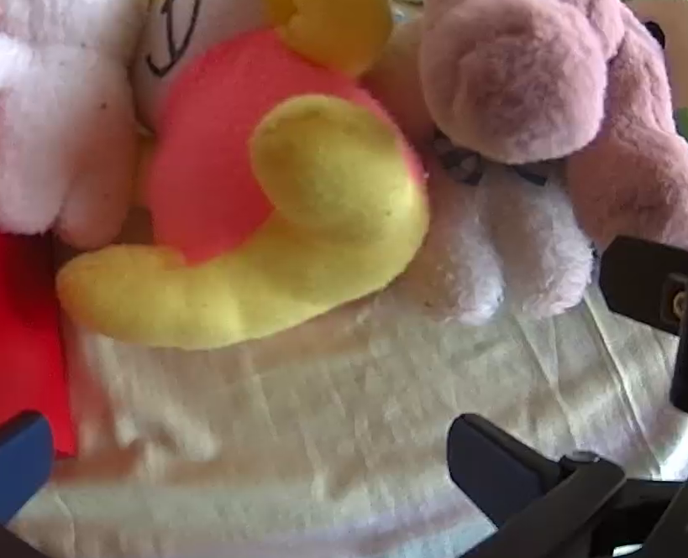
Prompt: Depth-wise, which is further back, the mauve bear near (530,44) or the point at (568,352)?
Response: point at (568,352)

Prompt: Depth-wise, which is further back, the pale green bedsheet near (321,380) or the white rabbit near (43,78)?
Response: pale green bedsheet

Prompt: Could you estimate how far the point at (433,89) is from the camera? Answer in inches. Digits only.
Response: 5.2

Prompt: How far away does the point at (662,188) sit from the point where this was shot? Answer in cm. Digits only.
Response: 14.6

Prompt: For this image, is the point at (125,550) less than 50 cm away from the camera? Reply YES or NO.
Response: YES

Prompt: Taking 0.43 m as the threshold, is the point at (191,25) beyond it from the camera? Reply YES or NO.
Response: NO

